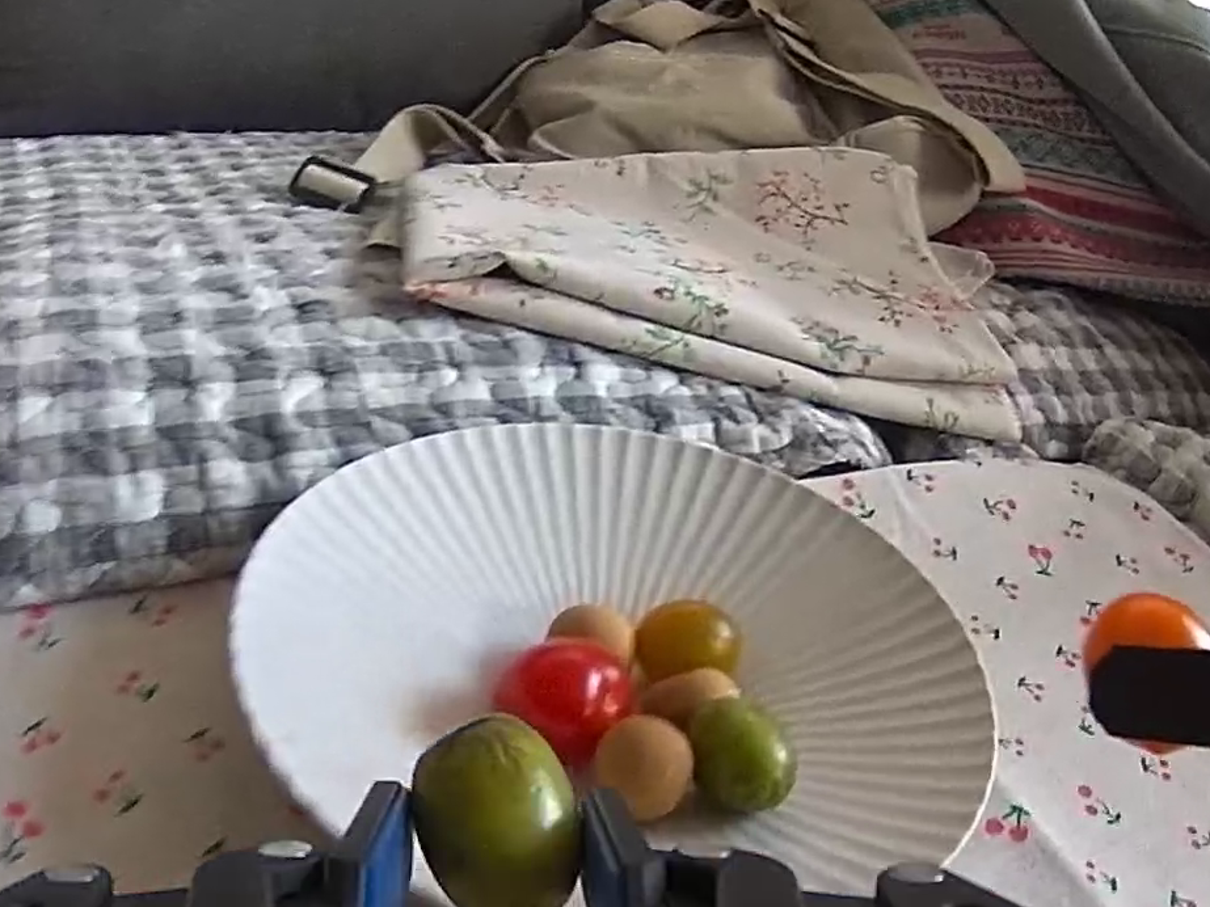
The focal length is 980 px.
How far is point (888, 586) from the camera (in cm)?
30.3
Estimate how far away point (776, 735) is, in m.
0.24
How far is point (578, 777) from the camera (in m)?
0.26
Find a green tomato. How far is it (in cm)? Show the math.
Pixel: (500, 826)
Edges: (426, 862), (575, 788)
Apparent span = √((575 − 426)² + (862 − 788)²) = 166 px
True span ≈ 2.5 cm
Depth = focal length × true span / apparent span = 980 × 2.5 / 166 = 14.8 cm
